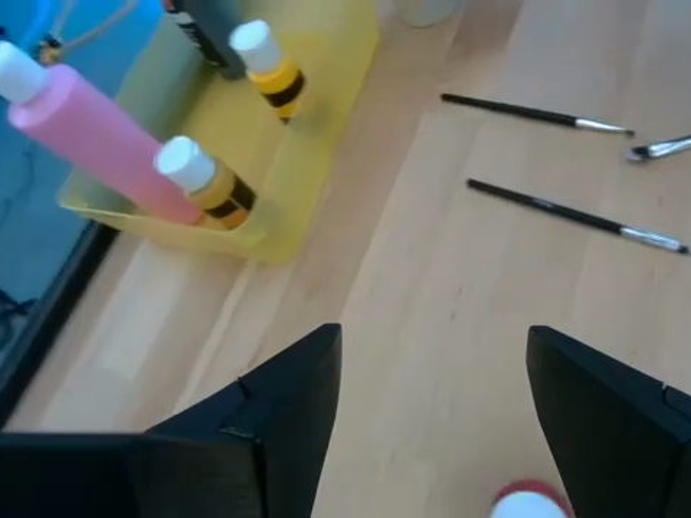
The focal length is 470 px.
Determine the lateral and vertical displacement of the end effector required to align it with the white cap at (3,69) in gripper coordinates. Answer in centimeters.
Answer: 22.7 centimeters to the left / 6.9 centimeters up
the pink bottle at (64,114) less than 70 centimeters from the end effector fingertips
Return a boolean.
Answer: true
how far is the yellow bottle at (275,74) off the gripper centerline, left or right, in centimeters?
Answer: 9.0 centimeters to the left
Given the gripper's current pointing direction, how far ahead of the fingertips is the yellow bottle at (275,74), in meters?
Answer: approximately 0.248 meters
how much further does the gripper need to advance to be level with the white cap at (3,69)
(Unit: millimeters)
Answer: approximately 182 millimeters
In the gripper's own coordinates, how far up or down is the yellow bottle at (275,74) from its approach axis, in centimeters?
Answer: 6.9 centimeters up
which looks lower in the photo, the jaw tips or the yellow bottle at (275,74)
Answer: the jaw tips
